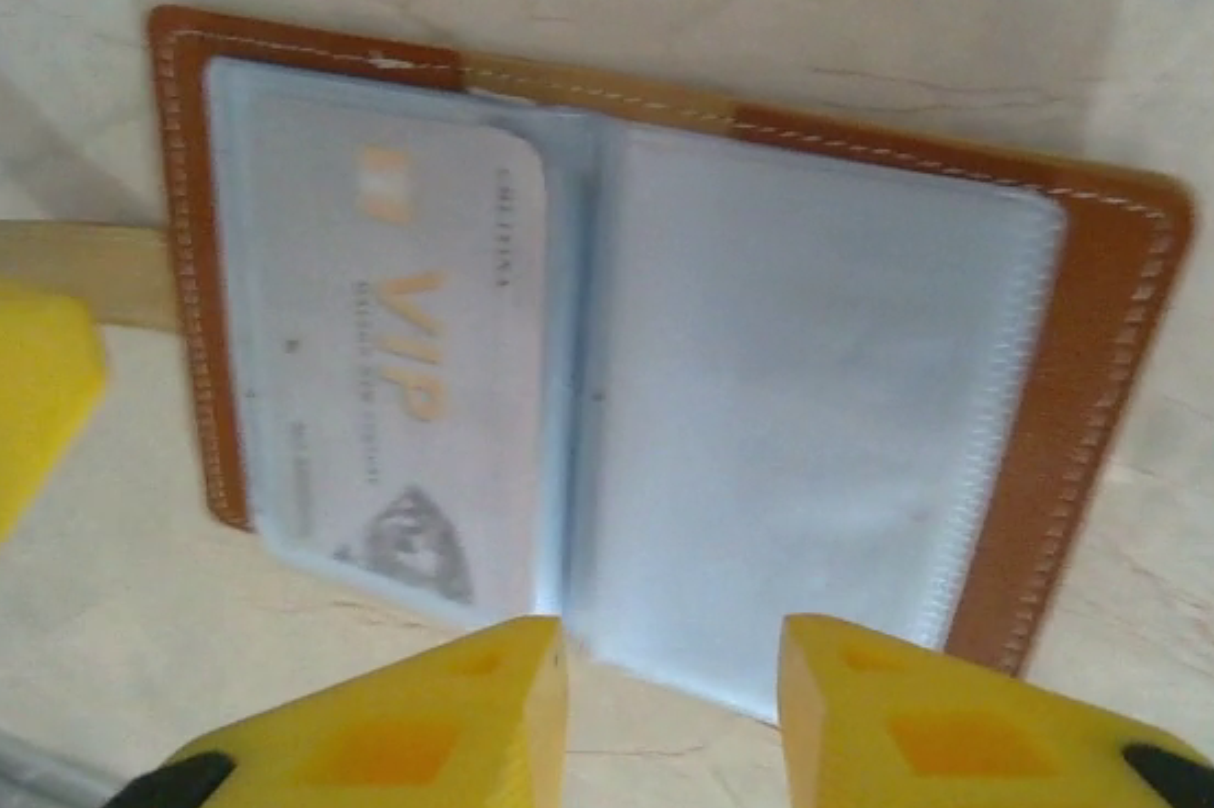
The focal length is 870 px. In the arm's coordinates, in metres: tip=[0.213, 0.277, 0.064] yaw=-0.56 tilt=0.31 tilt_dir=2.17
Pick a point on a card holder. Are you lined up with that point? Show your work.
Card holder: pixel (782, 380)
Where the gripper would land: (744, 480)
Error right in the image ≈ 0.006 m
Error up in the image ≈ 0.017 m
Image right, in the arm's axes = (cos(yaw), sin(yaw)) = (cos(-0.56), sin(-0.56)) = (0.847, -0.531)
Image up, in the arm's axes = (-sin(yaw), cos(yaw)) = (0.531, 0.847)
Move = error right × image right + error up × image up = 0.006 × (0.847, -0.531) + 0.017 × (0.531, 0.847) = (0.014, 0.011) m
Goal = tip + move = (0.213, 0.277) + (0.014, 0.011) = (0.227, 0.288) m
Distance to move = √(0.014² + 0.011²) = 0.018 m
Lined up (within 0.02 m)? 0.018 < 0.02, so yes
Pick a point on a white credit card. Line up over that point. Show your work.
White credit card: pixel (383, 227)
Where the gripper would land: (744, 480)
Error right in the image ≈ -0.058 m
Error up in the image ≈ 0.036 m
Image right, in the arm's axes = (cos(yaw), sin(yaw)) = (cos(-0.56), sin(-0.56)) = (0.847, -0.531)
Image up, in the arm's axes = (-sin(yaw), cos(yaw)) = (0.531, 0.847)
Move = error right × image right + error up × image up = -0.058 × (0.847, -0.531) + 0.036 × (0.531, 0.847) = (-0.030, 0.061) m
Goal = tip + move = (0.213, 0.277) + (-0.030, 0.061) = (0.183, 0.338) m
Distance to move = √((-0.030)² + 0.061²) = 0.068 m
Lined up to begin with (within 0.02 m)? 0.068 ≥ 0.02, so no
